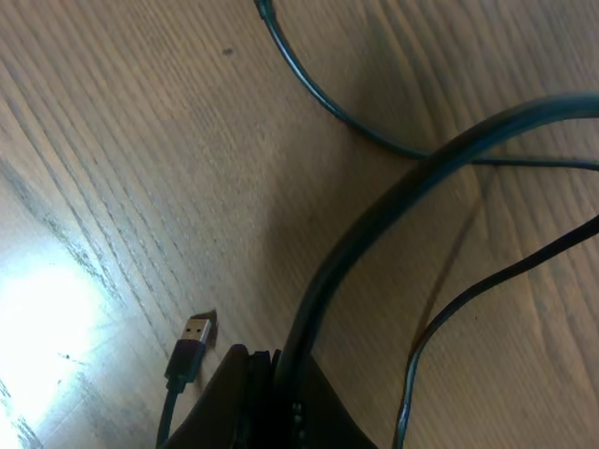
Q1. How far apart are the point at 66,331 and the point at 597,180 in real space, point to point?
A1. 30.6 centimetres

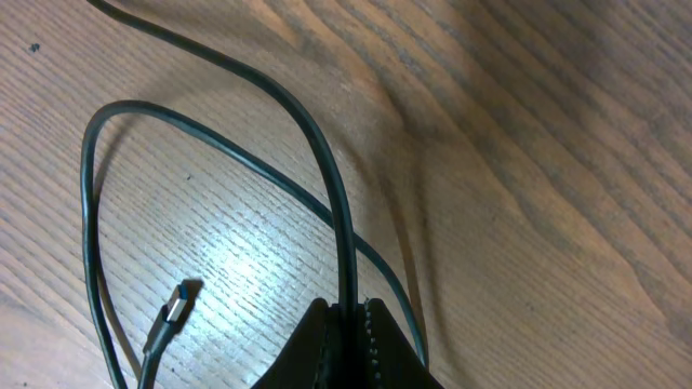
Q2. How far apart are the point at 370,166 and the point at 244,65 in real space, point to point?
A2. 7.5 centimetres

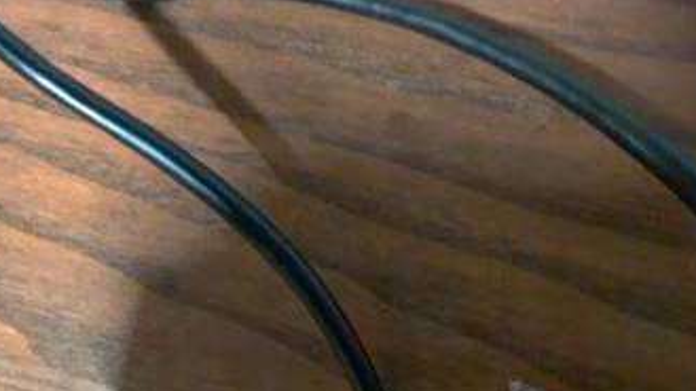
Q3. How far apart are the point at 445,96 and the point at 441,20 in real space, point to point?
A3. 1.3 centimetres

